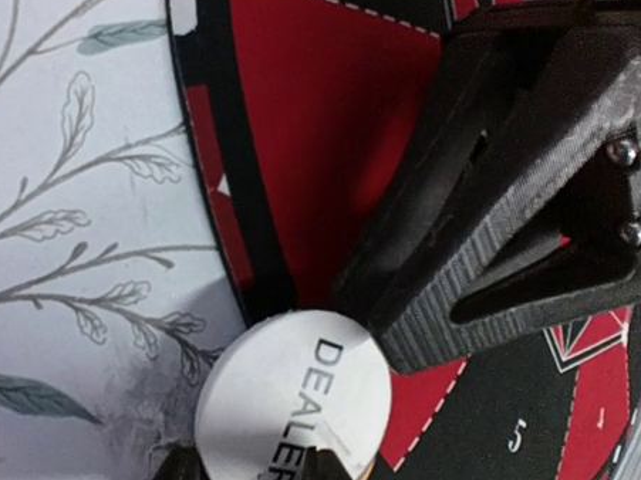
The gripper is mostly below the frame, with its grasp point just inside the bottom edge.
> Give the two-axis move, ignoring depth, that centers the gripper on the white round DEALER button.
Right: 1.0 cm, up: 1.8 cm
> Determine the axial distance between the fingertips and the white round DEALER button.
0.9 cm
